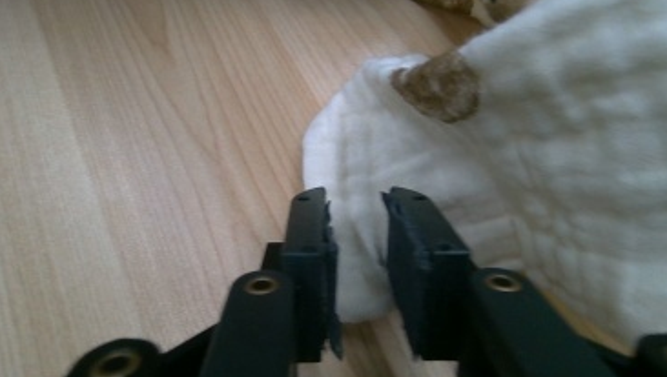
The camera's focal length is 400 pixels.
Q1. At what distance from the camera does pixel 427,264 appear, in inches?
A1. Around 2.7 inches.

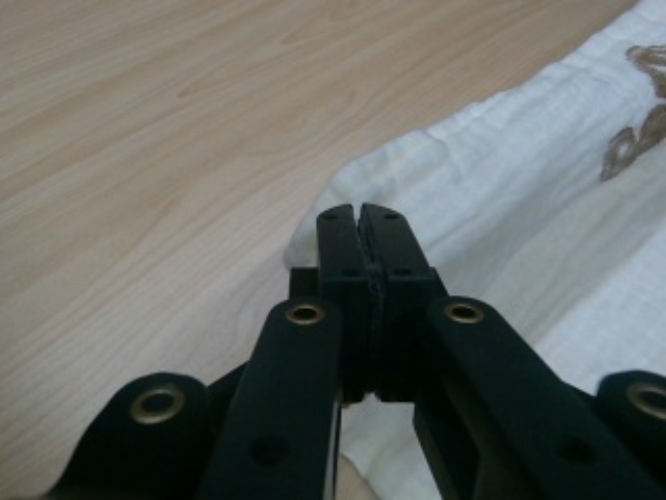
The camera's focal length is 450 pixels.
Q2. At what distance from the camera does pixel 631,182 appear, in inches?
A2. Around 9.2 inches.

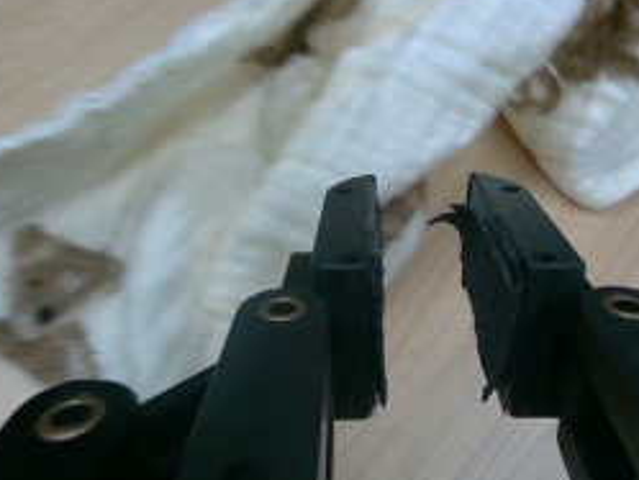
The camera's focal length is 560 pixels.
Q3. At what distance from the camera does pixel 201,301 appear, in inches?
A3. Around 6.7 inches.

